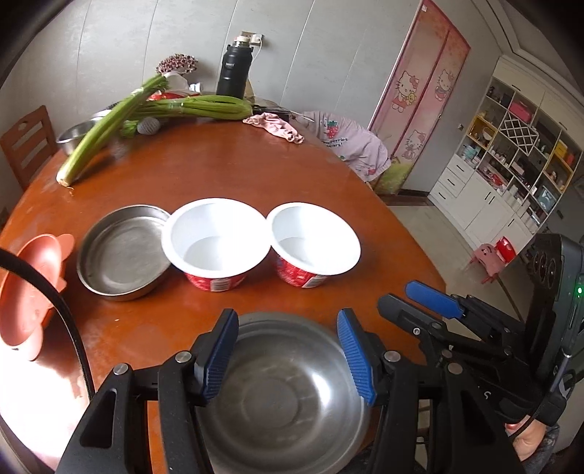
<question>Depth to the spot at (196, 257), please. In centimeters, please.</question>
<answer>23.7 centimeters</answer>
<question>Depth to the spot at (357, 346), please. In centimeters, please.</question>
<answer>8.3 centimeters</answer>
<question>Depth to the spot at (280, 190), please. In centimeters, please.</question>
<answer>37.9 centimeters</answer>
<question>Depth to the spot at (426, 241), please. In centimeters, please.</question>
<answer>193.5 centimeters</answer>
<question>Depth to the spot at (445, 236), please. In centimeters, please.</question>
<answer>216.2 centimeters</answer>
